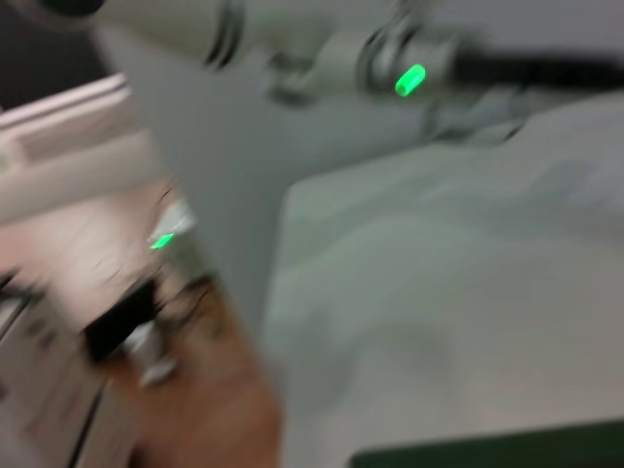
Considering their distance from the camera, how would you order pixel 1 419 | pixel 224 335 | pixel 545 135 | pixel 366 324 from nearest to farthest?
pixel 366 324 → pixel 545 135 → pixel 1 419 → pixel 224 335

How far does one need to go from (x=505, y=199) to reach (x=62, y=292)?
84.01 inches

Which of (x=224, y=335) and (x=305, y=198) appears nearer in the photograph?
(x=305, y=198)

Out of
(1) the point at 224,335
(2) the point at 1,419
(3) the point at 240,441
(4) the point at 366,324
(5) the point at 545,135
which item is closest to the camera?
(4) the point at 366,324

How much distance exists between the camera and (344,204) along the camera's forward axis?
0.689 metres

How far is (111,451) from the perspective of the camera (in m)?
1.335

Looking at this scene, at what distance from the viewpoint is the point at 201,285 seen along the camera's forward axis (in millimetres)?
2070

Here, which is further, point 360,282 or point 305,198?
point 305,198

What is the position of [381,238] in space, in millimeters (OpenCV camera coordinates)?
(63, 2, 586)

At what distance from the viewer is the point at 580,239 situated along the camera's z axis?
1.593 feet

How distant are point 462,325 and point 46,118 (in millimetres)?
4841

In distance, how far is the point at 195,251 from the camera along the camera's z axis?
2024 mm

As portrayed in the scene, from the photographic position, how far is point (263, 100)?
77.1 cm

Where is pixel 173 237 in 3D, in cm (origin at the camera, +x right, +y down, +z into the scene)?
(-49.3, 0.2, 200.3)

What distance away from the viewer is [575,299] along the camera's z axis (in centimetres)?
42.1

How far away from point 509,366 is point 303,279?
0.227 m

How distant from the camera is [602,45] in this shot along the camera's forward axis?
73.3 centimetres

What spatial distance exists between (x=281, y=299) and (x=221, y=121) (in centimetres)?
34.4

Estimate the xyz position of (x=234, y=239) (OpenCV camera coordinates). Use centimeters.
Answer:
(-12.5, 0.4, 87.6)

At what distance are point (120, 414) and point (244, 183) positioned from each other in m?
0.863

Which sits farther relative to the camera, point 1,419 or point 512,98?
point 1,419

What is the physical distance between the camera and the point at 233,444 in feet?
4.531

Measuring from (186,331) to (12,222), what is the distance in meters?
1.994
